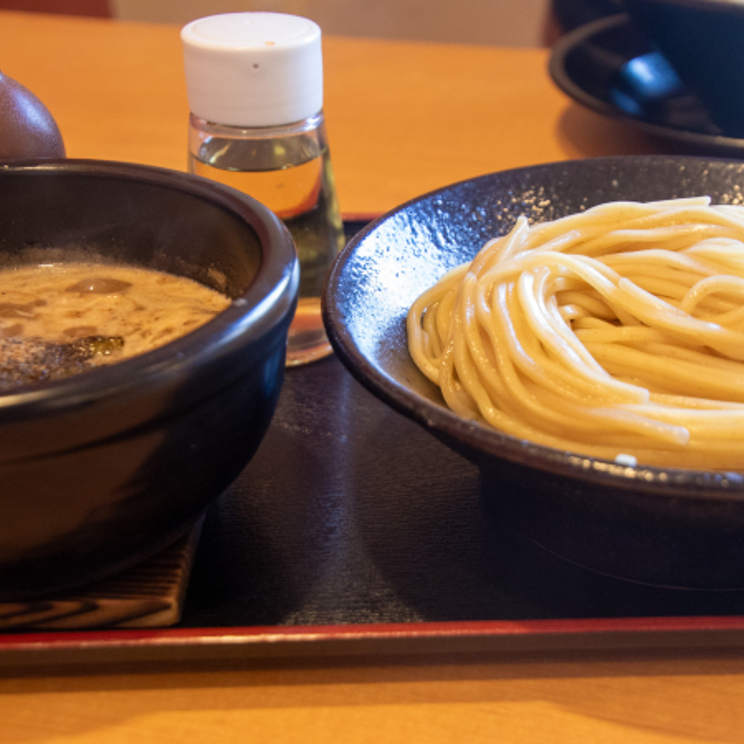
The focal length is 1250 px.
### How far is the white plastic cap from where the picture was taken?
approx. 415 millimetres

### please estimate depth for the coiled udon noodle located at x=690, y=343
approx. 394 millimetres

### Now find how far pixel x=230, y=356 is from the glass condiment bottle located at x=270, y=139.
approx. 159 millimetres

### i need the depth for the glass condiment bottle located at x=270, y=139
approx. 445 millimetres

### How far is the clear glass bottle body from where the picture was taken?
approx. 453 millimetres

